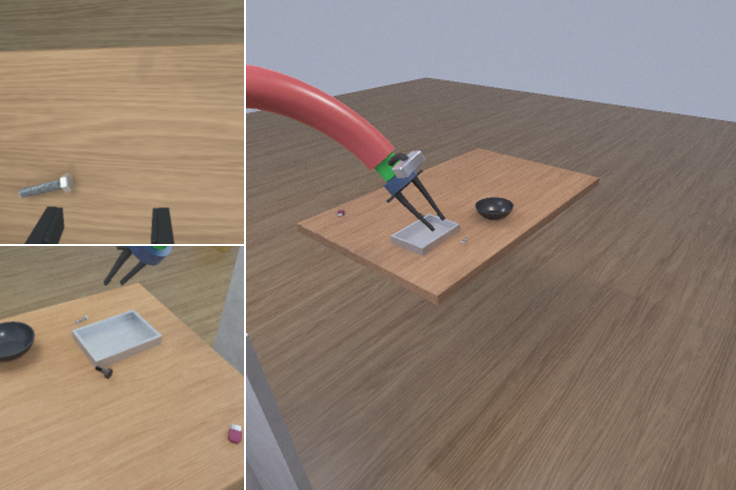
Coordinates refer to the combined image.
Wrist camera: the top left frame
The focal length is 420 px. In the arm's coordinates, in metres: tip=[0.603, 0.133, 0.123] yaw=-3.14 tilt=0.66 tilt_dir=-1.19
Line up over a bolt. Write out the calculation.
Bolt: pixel (48, 186)
Where the gripper would land if lowered straight down: (165, 217)
Offset right in the image ≈ -0.070 m
Offset up in the image ≈ 0.017 m
Image right, in the arm's axes = (cos(yaw), sin(yaw)) = (cos(-3.14), sin(-3.14)) = (-1.000, -0.002)
Image up, in the arm's axes = (-sin(yaw), cos(yaw)) = (0.002, -1.000)
Move = offset right · image right + offset up · image up = -0.070 · (-1.000, -0.002) + 0.017 · (0.002, -1.000) = (0.070, -0.017) m
New position = tip + move = (0.603, 0.133) + (0.070, -0.017) = (0.673, 0.116) m
Distance to move = √(0.070² + (-0.017)²) = 0.072 m
Lined up before moving (within 0.02 m)? 0.072 ≥ 0.02, so no
